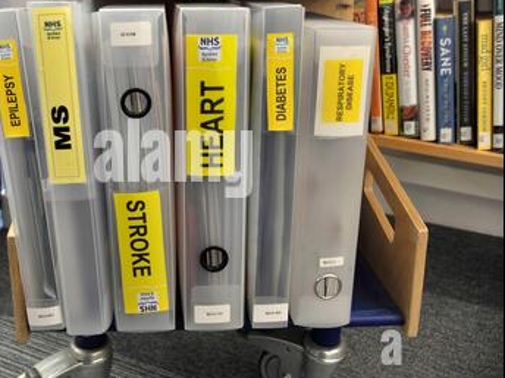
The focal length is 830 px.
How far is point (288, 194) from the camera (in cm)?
81.3
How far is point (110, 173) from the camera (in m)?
0.79
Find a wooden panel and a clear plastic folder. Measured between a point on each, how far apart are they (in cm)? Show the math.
Wooden panel: pixel (392, 241), depth ≈ 91.2 cm
Clear plastic folder: pixel (69, 157), depth ≈ 77.9 cm
Gap in the image plane ≈ 34.9 cm
Depth gap = 91.2 - 77.9 = 13.3 cm
Total distance = √(gap in the image plane² + depth gap²) = √(34.9² + 13.3²) = 37.3 cm
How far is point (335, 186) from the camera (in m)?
0.81
